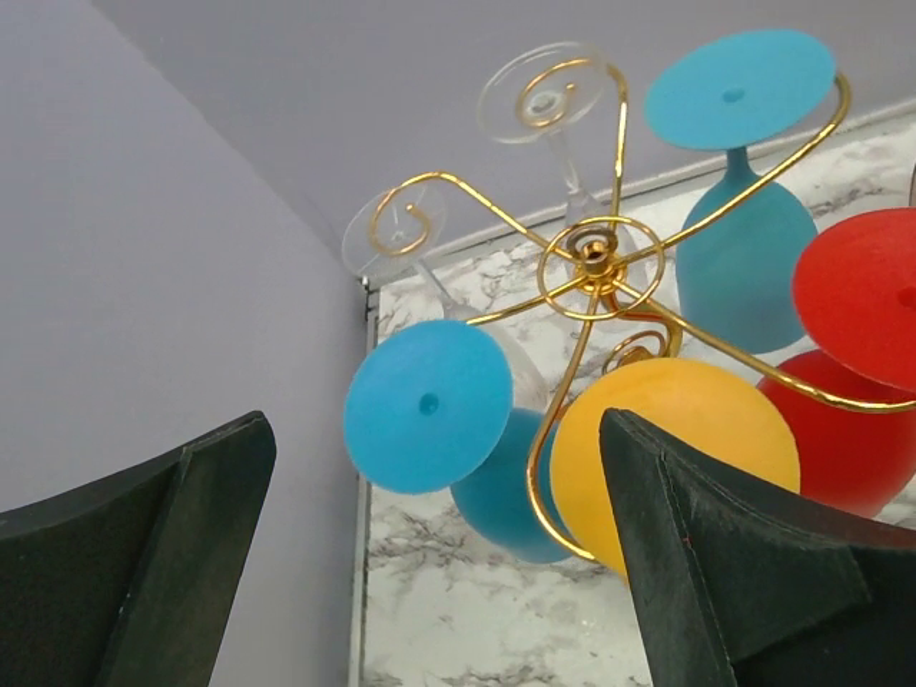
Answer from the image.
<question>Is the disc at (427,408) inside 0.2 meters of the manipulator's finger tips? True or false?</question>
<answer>true</answer>
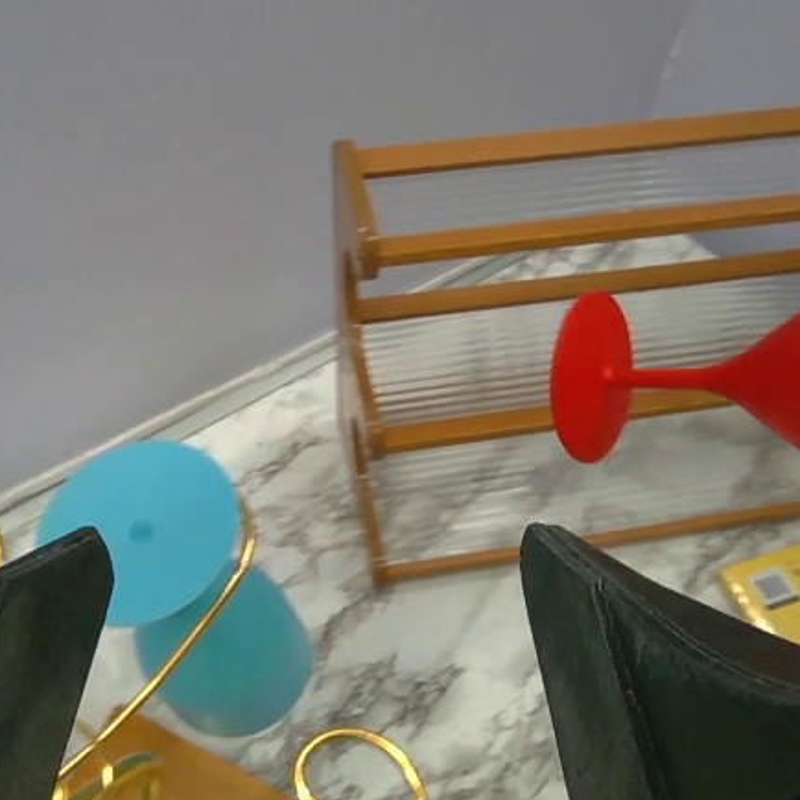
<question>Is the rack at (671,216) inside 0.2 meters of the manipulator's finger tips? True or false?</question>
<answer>false</answer>
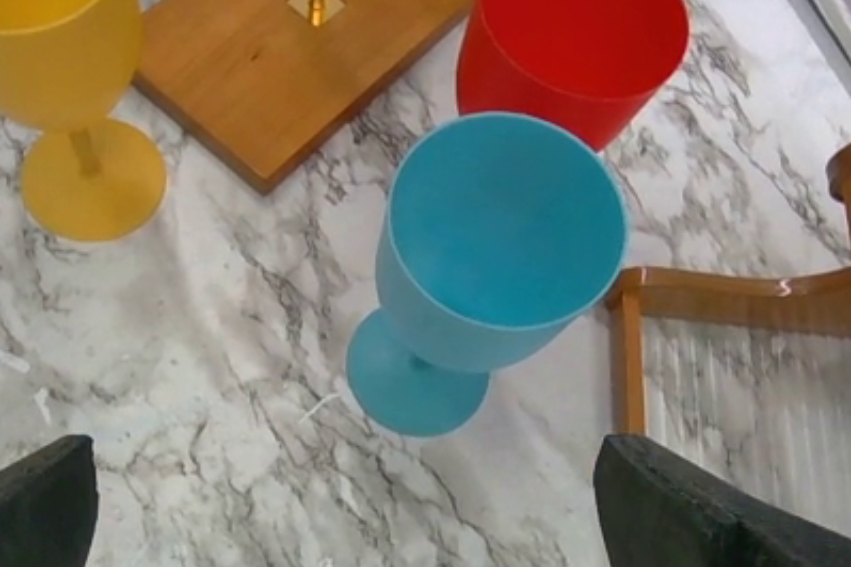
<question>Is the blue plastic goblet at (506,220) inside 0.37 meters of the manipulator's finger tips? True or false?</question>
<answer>true</answer>
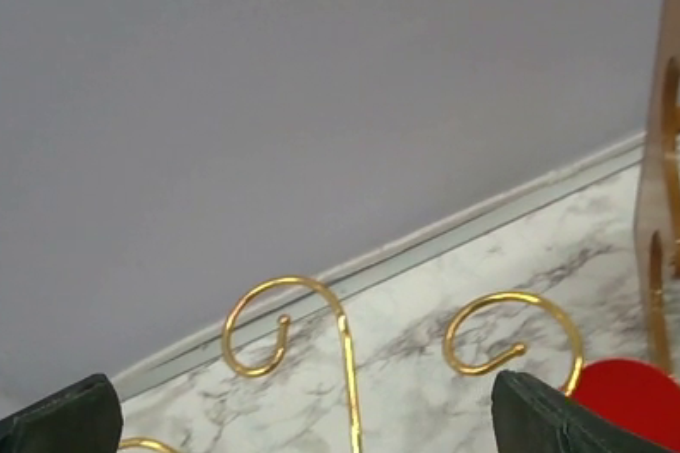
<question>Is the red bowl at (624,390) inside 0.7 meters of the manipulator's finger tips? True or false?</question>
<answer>true</answer>
